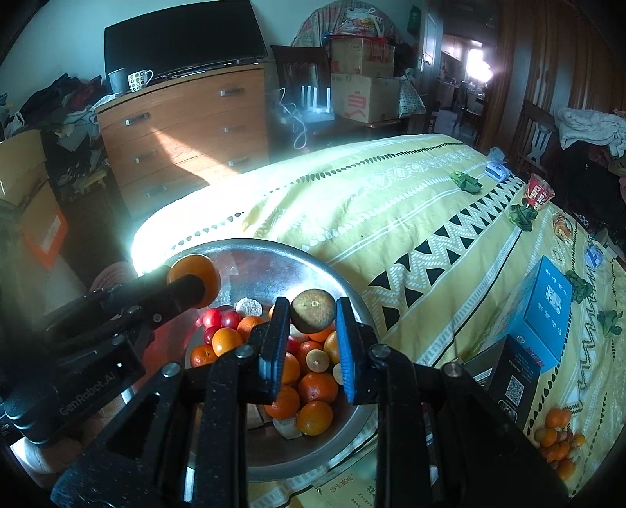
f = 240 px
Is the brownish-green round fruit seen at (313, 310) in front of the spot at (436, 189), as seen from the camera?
yes
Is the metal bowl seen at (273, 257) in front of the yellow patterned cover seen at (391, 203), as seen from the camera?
yes
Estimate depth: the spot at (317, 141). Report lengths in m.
about 1.257 metres
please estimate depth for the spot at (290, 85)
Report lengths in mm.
about 1298 millimetres
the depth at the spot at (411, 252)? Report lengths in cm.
about 43.0 centimetres
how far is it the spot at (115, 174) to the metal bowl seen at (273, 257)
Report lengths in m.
about 0.960 metres
